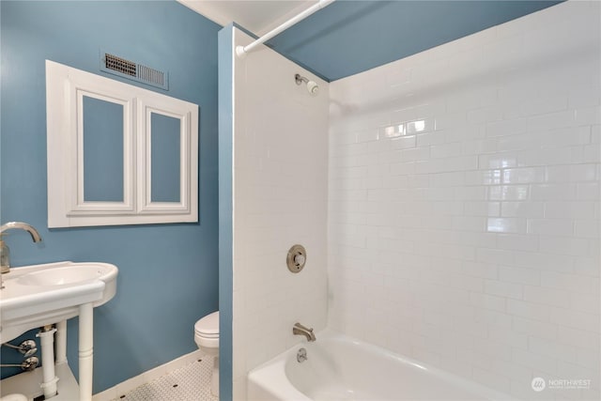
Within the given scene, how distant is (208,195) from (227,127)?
1035 millimetres

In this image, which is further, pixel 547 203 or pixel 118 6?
pixel 118 6

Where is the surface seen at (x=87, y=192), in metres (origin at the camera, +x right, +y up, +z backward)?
(-1.28, 0.05, -1.60)

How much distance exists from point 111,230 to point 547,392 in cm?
250

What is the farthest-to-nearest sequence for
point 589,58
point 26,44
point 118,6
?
point 118,6 > point 26,44 > point 589,58

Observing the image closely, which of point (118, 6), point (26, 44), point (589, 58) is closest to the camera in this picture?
point (589, 58)

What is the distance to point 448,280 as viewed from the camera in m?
1.49

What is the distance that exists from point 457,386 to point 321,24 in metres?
2.42

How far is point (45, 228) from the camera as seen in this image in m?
1.46

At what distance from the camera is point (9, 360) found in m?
1.37

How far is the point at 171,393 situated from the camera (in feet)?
5.87

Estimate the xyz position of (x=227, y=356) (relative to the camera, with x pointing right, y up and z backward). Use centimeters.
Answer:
(-38, -81, -138)

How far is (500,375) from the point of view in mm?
1338

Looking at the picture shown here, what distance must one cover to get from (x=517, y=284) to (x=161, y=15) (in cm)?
278

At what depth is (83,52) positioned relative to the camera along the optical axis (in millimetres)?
1580

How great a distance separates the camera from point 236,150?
4.41 feet

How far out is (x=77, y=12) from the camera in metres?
1.56

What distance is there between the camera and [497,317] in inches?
53.2

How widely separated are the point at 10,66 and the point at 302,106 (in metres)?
1.54

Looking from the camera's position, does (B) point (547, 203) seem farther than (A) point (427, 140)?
No

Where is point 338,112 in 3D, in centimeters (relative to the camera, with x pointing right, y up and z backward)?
(28, 64, -192)

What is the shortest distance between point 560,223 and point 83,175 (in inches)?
98.6
